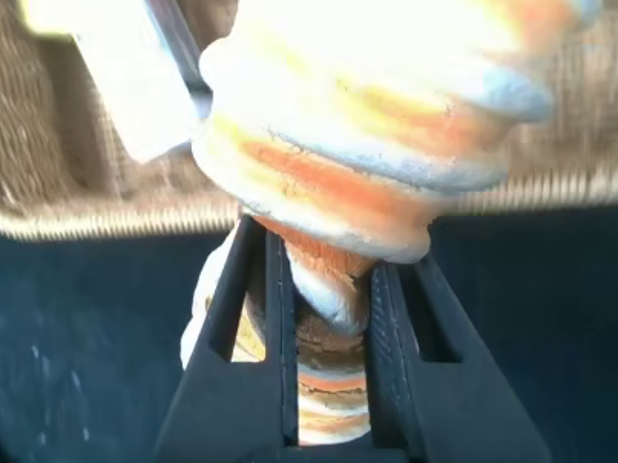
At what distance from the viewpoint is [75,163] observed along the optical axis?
0.911 feet

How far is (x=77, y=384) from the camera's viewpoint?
1.041 feet

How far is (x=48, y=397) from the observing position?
1.063 feet

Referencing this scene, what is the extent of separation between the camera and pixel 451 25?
74 mm

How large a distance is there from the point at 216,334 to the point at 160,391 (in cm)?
24.9

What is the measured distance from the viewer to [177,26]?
0.232 meters

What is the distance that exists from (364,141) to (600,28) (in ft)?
0.650

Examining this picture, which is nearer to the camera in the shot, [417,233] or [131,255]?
[417,233]

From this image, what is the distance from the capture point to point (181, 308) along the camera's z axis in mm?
292

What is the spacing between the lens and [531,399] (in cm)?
26.0

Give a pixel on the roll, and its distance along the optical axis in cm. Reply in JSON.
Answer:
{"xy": [393, 85], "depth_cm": 7.7}

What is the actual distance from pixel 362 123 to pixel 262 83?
1.8 centimetres

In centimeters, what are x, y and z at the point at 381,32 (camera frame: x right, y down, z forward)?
(1.1, -3.0, 7.6)

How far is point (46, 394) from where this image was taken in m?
0.324

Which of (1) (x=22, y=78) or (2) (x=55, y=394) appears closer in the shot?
(1) (x=22, y=78)

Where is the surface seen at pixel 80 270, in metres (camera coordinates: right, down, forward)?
(-0.142, 0.024, 0.301)

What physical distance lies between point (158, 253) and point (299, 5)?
0.232 m

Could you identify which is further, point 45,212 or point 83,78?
point 83,78
